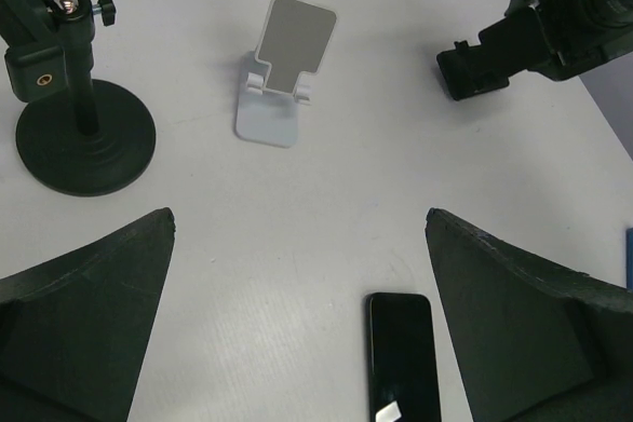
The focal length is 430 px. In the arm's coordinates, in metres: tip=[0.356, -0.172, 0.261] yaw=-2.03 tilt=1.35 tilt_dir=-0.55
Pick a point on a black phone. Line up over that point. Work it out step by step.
Black phone: pixel (403, 373)
Going straight down, the gripper lands at: (197, 307)
Offset right in the image ≈ 0.195 m
Offset up in the image ≈ -0.051 m
Image right, in the arm's axes = (cos(yaw), sin(yaw)) = (cos(-2.03), sin(-2.03)) = (-0.443, -0.896)
Image up, in the arm's axes = (-sin(yaw), cos(yaw)) = (0.896, -0.443)
Move = offset right × image right + offset up × image up = 0.195 × (-0.443, -0.896) + (-0.051) × (0.896, -0.443) = (-0.132, -0.152) m
Goal = tip + move = (0.356, -0.172) + (-0.132, -0.152) = (0.224, -0.324) m
Distance to move = √((-0.132)² + (-0.152)²) = 0.201 m
Lined up to begin with (within 0.02 m)? 0.201 ≥ 0.02, so no
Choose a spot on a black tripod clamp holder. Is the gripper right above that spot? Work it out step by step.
Black tripod clamp holder: pixel (83, 131)
Going straight down, the gripper lands at: (197, 307)
Offset right in the image ≈ -0.114 m
Offset up in the image ≈ 0.133 m
Image right, in the arm's axes = (cos(yaw), sin(yaw)) = (cos(-2.03), sin(-2.03)) = (-0.443, -0.896)
Image up, in the arm's axes = (-sin(yaw), cos(yaw)) = (0.896, -0.443)
Move = offset right × image right + offset up × image up = -0.114 × (-0.443, -0.896) + 0.133 × (0.896, -0.443) = (0.170, 0.043) m
Goal = tip + move = (0.356, -0.172) + (0.170, 0.043) = (0.526, -0.129) m
Distance to move = √(0.170² + 0.043²) = 0.175 m
Lined up (within 0.02 m)? 0.175 ≥ 0.02, so no
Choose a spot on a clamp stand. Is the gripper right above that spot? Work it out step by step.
Clamp stand: pixel (297, 30)
Going straight down, the gripper lands at: (197, 307)
Offset right in the image ≈ 0.049 m
Offset up in the image ≈ 0.231 m
Image right, in the arm's axes = (cos(yaw), sin(yaw)) = (cos(-2.03), sin(-2.03)) = (-0.443, -0.896)
Image up, in the arm's axes = (-sin(yaw), cos(yaw)) = (0.896, -0.443)
Move = offset right × image right + offset up × image up = 0.049 × (-0.443, -0.896) + 0.231 × (0.896, -0.443) = (0.185, -0.146) m
Goal = tip + move = (0.356, -0.172) + (0.185, -0.146) = (0.541, -0.318) m
Distance to move = √(0.185² + (-0.146)²) = 0.236 m
Lined up (within 0.02 m)? 0.236 ≥ 0.02, so no
